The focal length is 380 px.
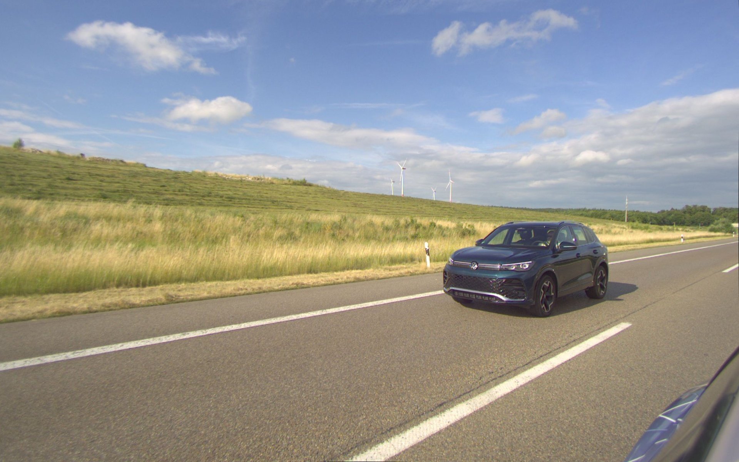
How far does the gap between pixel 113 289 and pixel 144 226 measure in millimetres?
15543

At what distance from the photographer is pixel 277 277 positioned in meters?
12.4

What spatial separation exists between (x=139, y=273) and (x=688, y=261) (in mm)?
22089

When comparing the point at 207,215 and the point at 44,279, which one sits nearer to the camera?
the point at 44,279

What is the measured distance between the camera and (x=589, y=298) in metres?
8.09

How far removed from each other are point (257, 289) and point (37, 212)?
19.5 m

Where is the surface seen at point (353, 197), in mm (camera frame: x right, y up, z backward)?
(-2009, 5256, -70807)

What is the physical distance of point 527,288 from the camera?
6336 millimetres

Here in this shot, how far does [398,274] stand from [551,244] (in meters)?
6.08

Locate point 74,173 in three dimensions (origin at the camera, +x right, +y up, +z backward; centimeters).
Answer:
(-3328, 594, -4390)

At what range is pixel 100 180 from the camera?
41.2 m

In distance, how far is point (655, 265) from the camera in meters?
15.7

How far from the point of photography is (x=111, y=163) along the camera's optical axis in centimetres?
6383

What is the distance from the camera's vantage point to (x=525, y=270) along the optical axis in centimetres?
625

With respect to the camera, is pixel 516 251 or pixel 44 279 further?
pixel 44 279

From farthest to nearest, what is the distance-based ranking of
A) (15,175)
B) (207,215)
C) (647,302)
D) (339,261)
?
1. (15,175)
2. (207,215)
3. (339,261)
4. (647,302)

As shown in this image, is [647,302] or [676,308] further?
[647,302]

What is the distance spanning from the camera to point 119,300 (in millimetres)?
7489

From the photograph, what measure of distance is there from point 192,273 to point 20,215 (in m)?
16.4

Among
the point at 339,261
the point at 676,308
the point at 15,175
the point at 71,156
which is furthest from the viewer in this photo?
the point at 71,156

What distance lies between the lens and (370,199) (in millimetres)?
69239

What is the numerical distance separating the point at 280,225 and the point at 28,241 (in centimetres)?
1691

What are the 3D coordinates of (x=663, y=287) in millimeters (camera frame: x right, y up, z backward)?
(7700, -1497, -9849)
